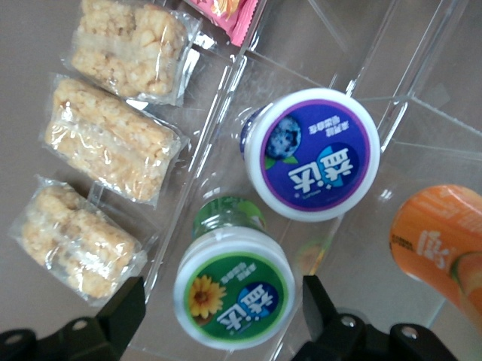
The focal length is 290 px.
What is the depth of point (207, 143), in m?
0.27
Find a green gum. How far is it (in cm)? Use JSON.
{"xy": [233, 295], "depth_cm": 12.4}
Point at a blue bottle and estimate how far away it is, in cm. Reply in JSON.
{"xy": [312, 153], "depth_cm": 11.3}
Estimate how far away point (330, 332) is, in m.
0.09
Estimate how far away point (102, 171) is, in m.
0.23
